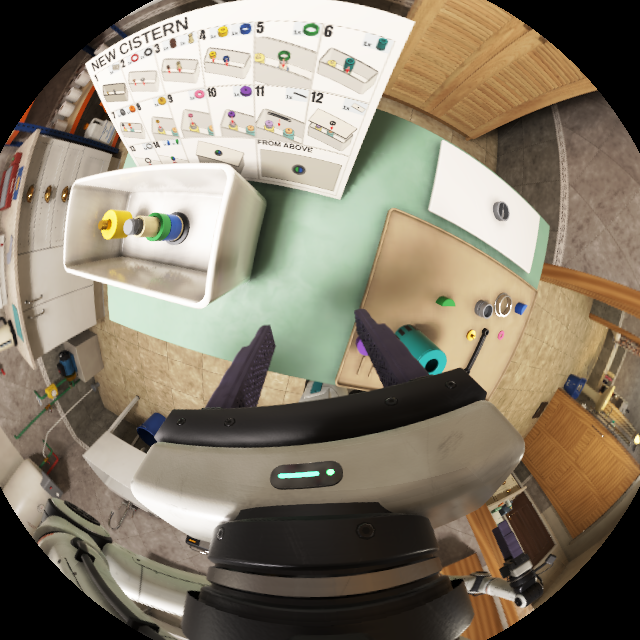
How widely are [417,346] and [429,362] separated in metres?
0.055

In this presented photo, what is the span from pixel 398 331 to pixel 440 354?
0.109m

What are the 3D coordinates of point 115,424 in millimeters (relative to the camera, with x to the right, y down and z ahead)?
(-1683, 860, 1070)

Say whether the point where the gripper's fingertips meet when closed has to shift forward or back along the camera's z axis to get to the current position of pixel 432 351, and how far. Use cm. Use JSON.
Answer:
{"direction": "forward", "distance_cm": 9.2}

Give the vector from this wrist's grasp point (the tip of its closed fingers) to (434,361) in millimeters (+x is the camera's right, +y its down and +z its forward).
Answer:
(206, 64, 132)

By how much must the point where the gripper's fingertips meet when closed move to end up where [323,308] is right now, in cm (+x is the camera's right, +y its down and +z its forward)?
(1.2, -2.9, 18.7)

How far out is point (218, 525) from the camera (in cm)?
3.2

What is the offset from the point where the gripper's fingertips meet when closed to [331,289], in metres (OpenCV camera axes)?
(0.026, -0.063, 0.176)

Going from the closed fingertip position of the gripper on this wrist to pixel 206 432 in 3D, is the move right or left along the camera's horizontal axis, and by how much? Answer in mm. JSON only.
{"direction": "left", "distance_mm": 36}

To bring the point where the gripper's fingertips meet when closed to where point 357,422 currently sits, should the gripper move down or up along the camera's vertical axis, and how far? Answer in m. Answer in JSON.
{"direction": "down", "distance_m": 0.024}

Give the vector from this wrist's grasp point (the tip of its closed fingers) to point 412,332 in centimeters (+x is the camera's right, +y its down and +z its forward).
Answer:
(17.3, 1.4, 16.1)

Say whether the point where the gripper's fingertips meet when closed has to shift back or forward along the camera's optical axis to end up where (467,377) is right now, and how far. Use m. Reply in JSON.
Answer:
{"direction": "back", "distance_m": 0.140}

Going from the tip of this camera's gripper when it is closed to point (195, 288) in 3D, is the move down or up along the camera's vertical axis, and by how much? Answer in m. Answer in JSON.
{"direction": "up", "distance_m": 0.050}

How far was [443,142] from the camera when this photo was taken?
27.2cm

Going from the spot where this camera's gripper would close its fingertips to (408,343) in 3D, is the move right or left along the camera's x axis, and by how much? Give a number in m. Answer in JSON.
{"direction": "right", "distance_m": 0.158}

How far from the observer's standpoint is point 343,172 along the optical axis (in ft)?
0.873

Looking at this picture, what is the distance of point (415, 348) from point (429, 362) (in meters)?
0.056

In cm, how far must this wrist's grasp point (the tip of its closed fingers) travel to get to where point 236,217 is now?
15.5

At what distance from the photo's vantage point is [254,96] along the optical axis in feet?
0.494

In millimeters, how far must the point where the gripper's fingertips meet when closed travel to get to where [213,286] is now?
117
